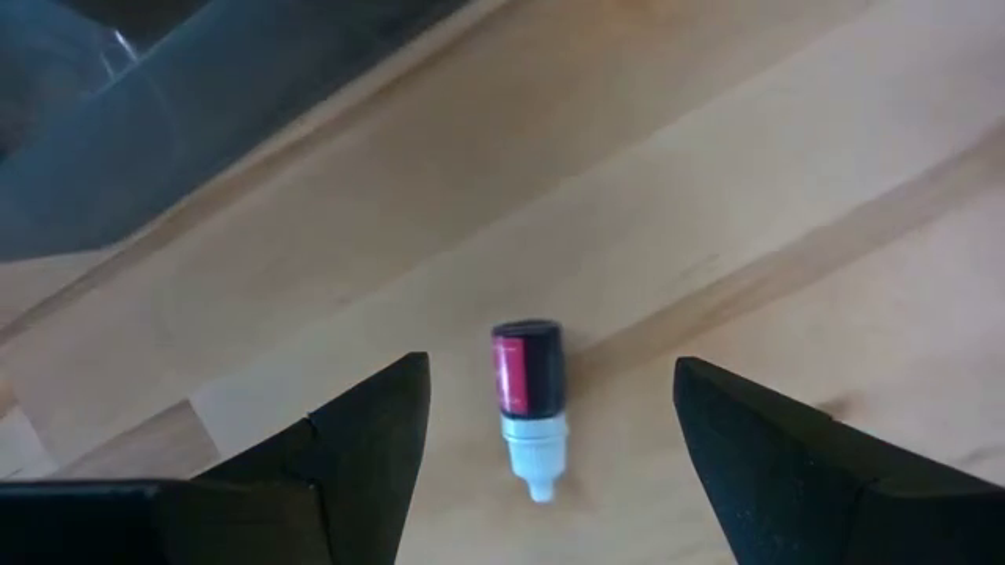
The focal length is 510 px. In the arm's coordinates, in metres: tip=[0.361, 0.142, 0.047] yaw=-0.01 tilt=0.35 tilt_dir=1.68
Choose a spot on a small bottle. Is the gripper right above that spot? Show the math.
Small bottle: pixel (528, 355)
Where the gripper would land: (550, 361)
Offset right in the image ≈ -0.006 m
Offset up in the image ≈ 0.001 m
Image right, in the arm's axes = (cos(yaw), sin(yaw)) = (cos(-0.01), sin(-0.01)) = (1.000, -0.010)
Image up, in the arm's axes = (-sin(yaw), cos(yaw)) = (0.010, 1.000)
Move = offset right × image right + offset up × image up = -0.006 × (1.000, -0.010) + 0.001 × (0.010, 1.000) = (-0.006, 0.001) m
Goal = tip + move = (0.361, 0.142) + (-0.006, 0.001) = (0.355, 0.143) m
Length of the move = √((-0.006)² + 0.001²) = 0.006 m
Lined up (within 0.02 m)? 0.006 < 0.02, so yes
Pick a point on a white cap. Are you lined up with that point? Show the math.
White cap: pixel (536, 437)
Where the gripper would land: (550, 361)
Offset right in the image ≈ -0.004 m
Offset up in the image ≈ -0.021 m
Image right, in the arm's axes = (cos(yaw), sin(yaw)) = (cos(-0.01), sin(-0.01)) = (1.000, -0.010)
Image up, in the arm's axes = (-sin(yaw), cos(yaw)) = (0.010, 1.000)
Move = offset right × image right + offset up × image up = -0.004 × (1.000, -0.010) + (-0.021) × (0.010, 1.000) = (-0.004, -0.021) m
Goal = tip + move = (0.361, 0.142) + (-0.004, -0.021) = (0.357, 0.121) m
Length of the move = √((-0.004)² + (-0.021)²) = 0.021 m
Lined up (within 0.02 m)? 0.021 ≥ 0.02, so no
